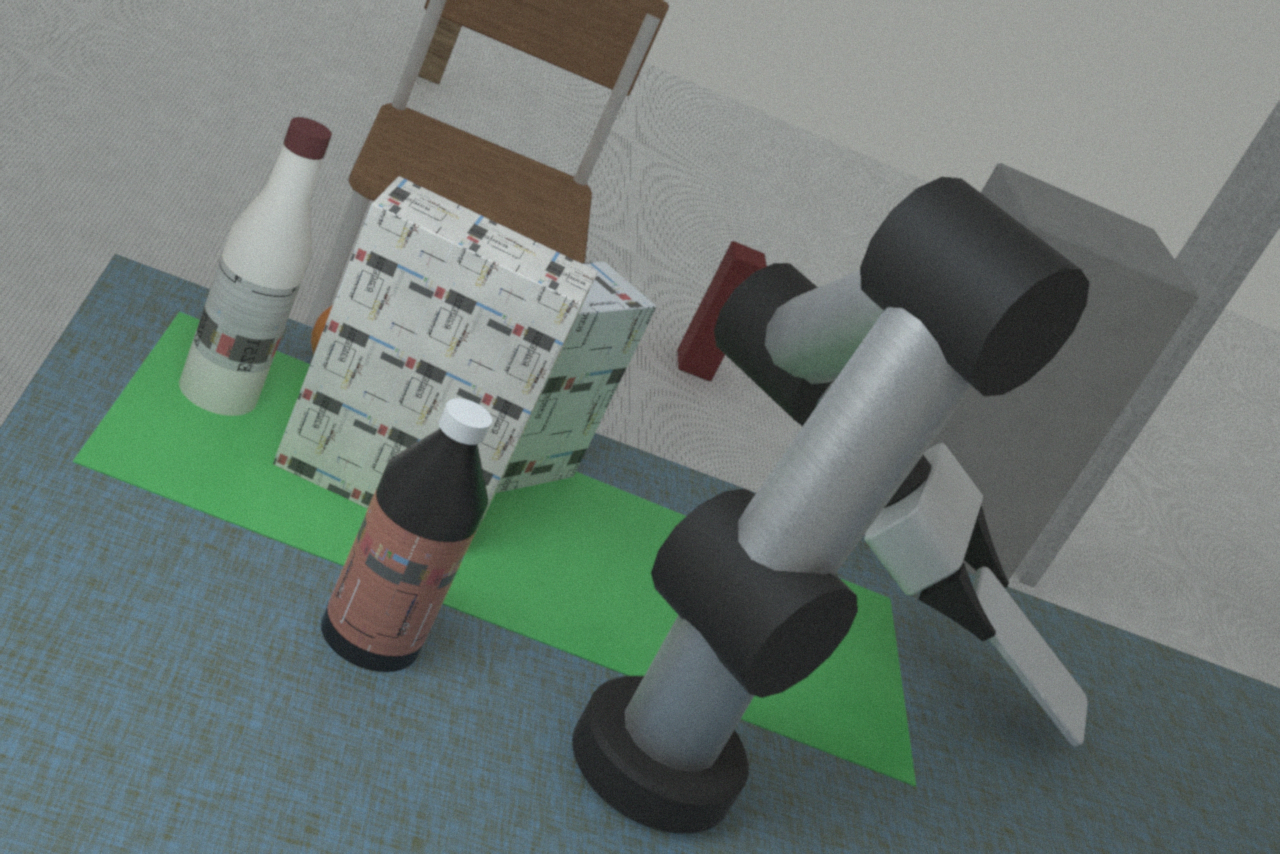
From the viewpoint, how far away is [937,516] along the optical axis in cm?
125.4

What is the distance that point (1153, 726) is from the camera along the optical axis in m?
1.440

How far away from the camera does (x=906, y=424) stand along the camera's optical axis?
0.955 meters

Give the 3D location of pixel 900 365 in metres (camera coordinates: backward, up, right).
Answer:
(-0.946, 0.035, 0.150)

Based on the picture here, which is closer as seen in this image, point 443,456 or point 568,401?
point 443,456

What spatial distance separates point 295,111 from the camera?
162.75 inches

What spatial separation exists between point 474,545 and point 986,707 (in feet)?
1.467

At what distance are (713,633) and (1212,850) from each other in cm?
55.9

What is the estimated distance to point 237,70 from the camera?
419.4 cm

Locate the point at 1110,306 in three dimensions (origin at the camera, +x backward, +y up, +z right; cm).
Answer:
(-243.7, 17.8, 69.6)

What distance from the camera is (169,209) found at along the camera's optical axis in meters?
3.449

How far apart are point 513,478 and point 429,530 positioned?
29.5cm

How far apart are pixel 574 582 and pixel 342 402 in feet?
0.734

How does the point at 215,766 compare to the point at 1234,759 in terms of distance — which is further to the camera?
the point at 1234,759

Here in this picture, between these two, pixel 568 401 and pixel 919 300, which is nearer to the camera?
pixel 919 300

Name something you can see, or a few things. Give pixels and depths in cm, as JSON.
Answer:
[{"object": "box", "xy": [429, 340], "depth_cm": 114.9}]

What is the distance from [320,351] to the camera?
1166mm

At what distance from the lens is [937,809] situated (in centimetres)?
120.7
